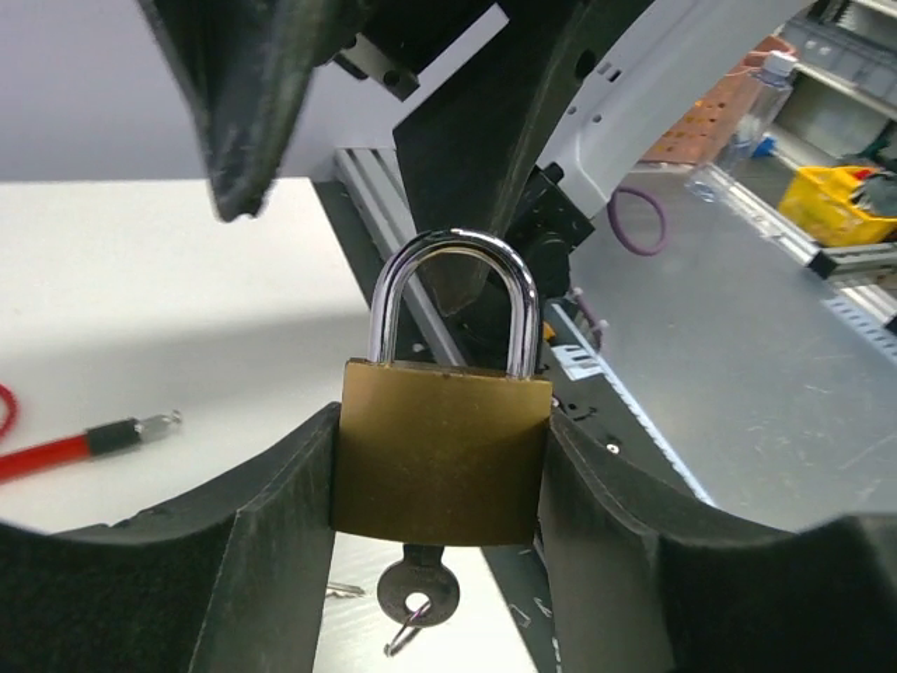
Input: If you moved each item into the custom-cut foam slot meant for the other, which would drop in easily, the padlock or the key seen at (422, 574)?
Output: the key
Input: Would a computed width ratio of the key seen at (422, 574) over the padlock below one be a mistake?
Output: no
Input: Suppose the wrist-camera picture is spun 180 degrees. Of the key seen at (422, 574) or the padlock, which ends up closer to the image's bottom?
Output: the padlock
